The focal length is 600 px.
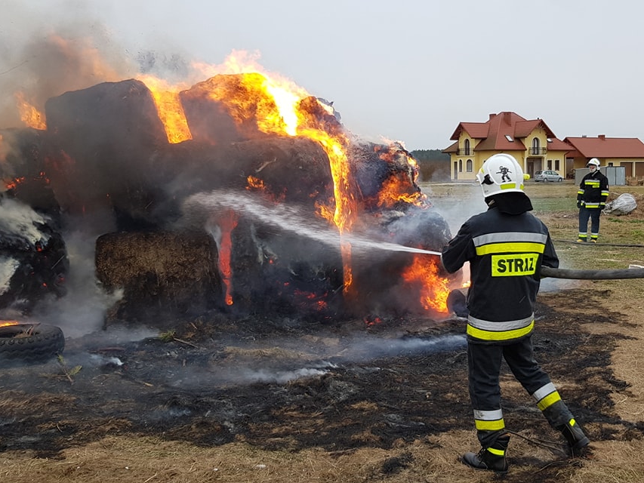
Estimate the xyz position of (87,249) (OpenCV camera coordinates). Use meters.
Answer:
(-3.74, 0.13, 10.11)

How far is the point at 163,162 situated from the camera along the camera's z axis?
9.83 meters

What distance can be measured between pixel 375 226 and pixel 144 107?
431cm

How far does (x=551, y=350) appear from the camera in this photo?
763cm

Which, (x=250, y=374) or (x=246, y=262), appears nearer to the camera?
(x=250, y=374)

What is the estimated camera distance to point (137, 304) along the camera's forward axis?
9297 millimetres

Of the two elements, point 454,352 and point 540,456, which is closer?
point 540,456

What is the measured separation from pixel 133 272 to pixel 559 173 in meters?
60.5

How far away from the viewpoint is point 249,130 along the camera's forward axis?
1039cm

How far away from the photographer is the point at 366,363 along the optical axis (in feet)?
24.3

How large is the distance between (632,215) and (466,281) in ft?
56.3

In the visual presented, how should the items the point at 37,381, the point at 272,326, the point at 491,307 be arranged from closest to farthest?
the point at 491,307 < the point at 37,381 < the point at 272,326

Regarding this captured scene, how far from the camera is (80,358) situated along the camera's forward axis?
770 cm

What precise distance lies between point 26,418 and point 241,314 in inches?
145

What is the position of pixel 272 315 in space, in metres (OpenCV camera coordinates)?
(-0.75, 1.13, 9.35)

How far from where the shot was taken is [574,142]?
64.7 meters

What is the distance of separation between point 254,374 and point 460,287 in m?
5.11

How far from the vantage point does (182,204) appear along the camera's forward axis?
9717mm

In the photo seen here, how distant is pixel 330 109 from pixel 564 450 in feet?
27.0

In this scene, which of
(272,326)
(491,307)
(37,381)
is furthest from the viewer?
(272,326)

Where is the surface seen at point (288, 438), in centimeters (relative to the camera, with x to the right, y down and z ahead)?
(-29, 173, 534)

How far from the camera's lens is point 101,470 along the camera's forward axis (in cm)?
478

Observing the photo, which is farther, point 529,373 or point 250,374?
point 250,374
